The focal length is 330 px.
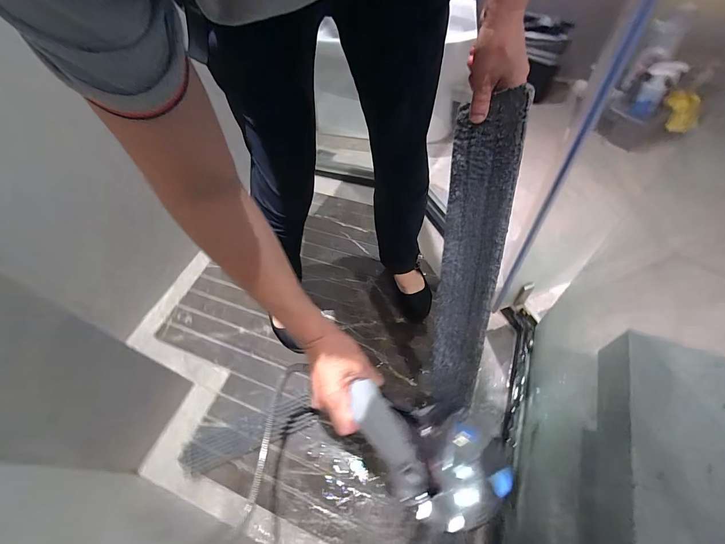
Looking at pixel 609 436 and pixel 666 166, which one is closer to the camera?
pixel 609 436

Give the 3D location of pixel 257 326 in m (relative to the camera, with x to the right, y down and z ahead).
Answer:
(-0.285, 0.148, 0.900)

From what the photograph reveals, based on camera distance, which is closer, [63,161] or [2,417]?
[2,417]

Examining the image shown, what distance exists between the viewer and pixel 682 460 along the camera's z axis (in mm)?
430

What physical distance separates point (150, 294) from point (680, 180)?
169.2cm

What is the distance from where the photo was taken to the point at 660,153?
1173 millimetres

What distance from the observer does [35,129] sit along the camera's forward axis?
0.62 metres

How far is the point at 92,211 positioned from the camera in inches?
29.00

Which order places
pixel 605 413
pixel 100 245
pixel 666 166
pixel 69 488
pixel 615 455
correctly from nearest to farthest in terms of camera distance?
pixel 615 455
pixel 605 413
pixel 69 488
pixel 100 245
pixel 666 166

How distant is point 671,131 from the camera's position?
1.16 m

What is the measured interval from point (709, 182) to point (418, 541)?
1299 mm

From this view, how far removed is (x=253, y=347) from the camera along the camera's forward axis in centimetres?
87.9

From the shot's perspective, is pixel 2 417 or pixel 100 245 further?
pixel 100 245

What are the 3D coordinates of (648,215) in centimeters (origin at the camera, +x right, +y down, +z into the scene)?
(96.8, -19.3, 112.4)

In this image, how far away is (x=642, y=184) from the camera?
1.19 m

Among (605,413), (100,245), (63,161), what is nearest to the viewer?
(605,413)

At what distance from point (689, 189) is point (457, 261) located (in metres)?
1.06

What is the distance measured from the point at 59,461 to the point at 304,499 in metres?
0.45

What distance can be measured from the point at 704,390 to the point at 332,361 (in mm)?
529

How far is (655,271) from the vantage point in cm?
94.9

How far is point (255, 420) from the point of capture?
0.76 metres

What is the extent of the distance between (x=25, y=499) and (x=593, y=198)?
1750mm

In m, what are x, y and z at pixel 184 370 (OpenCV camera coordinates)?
(-0.461, 0.255, 0.862)
